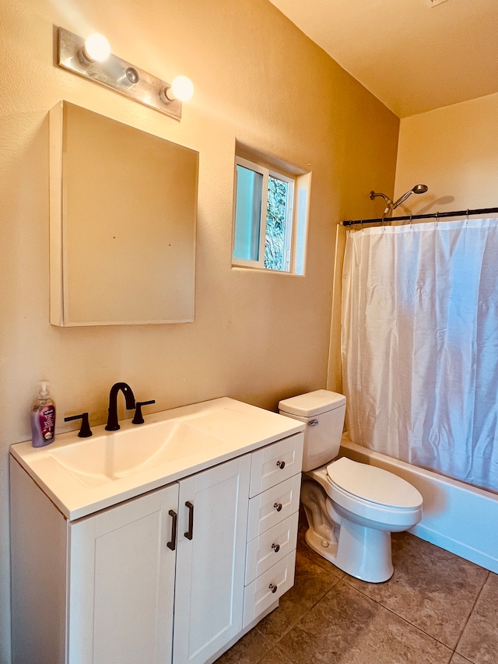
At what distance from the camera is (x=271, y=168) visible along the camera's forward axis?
6.53 ft

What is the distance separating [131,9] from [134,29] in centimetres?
6

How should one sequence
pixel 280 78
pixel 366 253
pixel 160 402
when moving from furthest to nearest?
pixel 366 253 > pixel 280 78 > pixel 160 402

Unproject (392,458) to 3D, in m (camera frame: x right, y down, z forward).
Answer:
(0.88, 0.77, 2.26)

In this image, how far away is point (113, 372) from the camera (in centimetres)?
138

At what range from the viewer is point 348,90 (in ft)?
7.46

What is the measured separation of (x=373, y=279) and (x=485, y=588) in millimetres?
1655

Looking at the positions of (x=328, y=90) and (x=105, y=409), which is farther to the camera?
(x=328, y=90)

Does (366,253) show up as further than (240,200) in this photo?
Yes

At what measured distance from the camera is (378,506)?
163 centimetres

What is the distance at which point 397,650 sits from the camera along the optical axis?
141 cm

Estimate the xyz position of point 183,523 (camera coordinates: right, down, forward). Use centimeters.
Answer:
(-19, 56, 108)

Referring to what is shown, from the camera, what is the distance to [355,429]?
2.43m

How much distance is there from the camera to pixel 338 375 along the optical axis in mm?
2531

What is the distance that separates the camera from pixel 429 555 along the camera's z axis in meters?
1.98

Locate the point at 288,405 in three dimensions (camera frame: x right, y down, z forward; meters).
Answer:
(0.20, 0.38, 1.91)

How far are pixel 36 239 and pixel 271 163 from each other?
127 cm

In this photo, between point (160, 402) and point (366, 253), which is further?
point (366, 253)

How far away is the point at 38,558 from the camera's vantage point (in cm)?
101

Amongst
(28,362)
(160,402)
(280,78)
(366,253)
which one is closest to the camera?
(28,362)

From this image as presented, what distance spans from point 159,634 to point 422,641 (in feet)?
3.54

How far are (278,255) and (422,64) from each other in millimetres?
1380

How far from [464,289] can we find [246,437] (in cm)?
144
